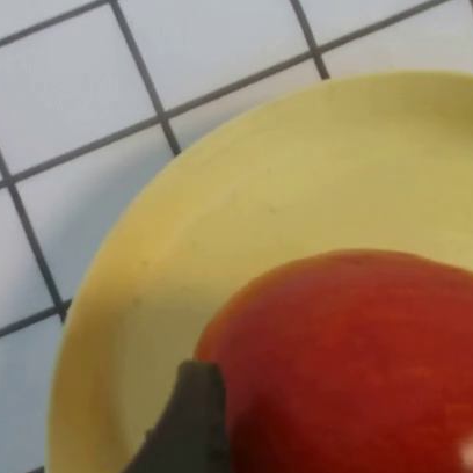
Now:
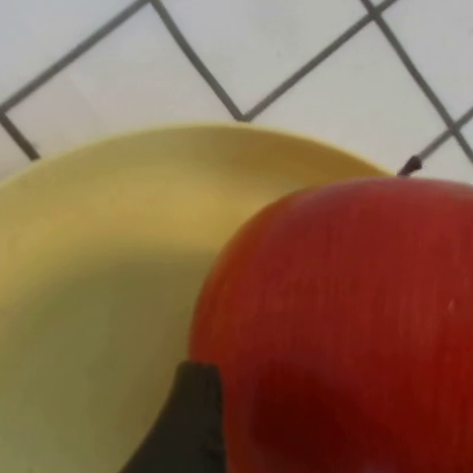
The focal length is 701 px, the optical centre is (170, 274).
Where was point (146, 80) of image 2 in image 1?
[446, 53]
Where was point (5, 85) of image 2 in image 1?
[327, 33]
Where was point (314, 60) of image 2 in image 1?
out of view
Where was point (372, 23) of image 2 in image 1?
out of view
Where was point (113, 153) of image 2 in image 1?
[410, 87]
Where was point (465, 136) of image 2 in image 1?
out of view
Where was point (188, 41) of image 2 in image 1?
out of view
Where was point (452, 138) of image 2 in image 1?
out of view
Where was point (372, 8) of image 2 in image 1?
out of view
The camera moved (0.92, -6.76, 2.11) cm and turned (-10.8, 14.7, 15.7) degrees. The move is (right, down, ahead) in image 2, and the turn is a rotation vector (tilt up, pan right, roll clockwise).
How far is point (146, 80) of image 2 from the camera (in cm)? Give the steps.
In image 1: (446, 53)
Lens distortion: small
Without the rotation = (446, 53) rotated by (10.8, -14.7, -15.7) degrees = (181, -131)
Disparity in y = -131 - 80 = -211 px
Pixels from centre = -131 - 274 = -405 px
Depth = (focal length * move down - pixels from centre * move ahead) / disparity = (701 * (-6.76) - (-405) * 2.11) / (-211) = (-4738.76 - (-854.55)) / (-211) = -3884.21 / (-211) = 18.4 cm
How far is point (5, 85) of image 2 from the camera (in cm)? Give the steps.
In image 1: (327, 33)
Lens distortion: small
Without the rotation = (327, 33) rotated by (10.8, -14.7, -15.7) degrees = (57, -134)
Disparity in y = -134 - 85 = -219 px
Pixels from centre = -134 - 274 = -408 px
Depth = (focal length * move down - pixels from centre * move ahead) / disparity = (701 * (-6.76) - (-408) * 2.11) / (-219) = (-4738.76 - (-860.88)) / (-219) = -3877.88 / (-219) = 17.7 cm
